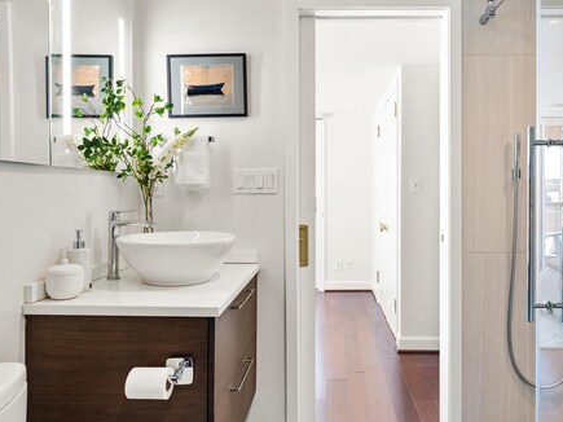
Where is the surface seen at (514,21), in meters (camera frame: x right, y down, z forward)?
(1.12, -0.91, 2.10)

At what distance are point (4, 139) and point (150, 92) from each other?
1059 mm

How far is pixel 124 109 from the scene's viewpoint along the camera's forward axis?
7.04 ft

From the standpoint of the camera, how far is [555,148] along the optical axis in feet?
4.44

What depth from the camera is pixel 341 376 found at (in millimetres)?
3101

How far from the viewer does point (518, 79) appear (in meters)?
2.11

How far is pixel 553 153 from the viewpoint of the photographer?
4.48 ft

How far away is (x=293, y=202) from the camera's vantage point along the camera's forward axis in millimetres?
2209

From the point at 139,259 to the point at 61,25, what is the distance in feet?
2.82

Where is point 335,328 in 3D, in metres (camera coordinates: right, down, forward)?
(0.50, 1.07, 4.20)

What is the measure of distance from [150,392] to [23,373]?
0.30 meters

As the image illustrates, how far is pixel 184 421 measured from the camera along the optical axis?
1.38m

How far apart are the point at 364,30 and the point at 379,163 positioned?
2.15 metres

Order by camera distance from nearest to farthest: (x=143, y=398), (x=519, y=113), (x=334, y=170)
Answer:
(x=143, y=398)
(x=519, y=113)
(x=334, y=170)

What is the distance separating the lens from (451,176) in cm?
213

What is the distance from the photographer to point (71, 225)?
1725 mm

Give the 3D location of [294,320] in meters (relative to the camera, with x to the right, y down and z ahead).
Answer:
(0.07, 0.52, 2.22)

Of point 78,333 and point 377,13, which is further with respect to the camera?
point 377,13

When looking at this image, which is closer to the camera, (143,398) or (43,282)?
(143,398)

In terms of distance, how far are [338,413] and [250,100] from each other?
1.75 m

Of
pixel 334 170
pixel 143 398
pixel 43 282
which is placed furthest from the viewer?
pixel 334 170

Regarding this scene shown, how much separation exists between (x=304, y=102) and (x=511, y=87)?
100 cm

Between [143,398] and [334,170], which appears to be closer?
[143,398]
